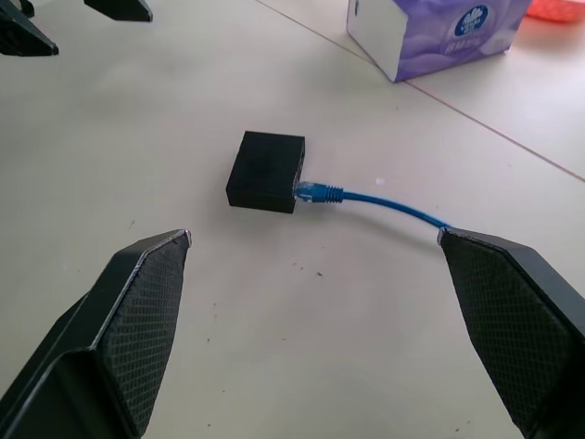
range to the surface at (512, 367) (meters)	0.070
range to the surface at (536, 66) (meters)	0.339
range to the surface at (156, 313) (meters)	0.075
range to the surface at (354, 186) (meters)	0.264
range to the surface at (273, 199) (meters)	0.244
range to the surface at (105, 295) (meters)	0.064
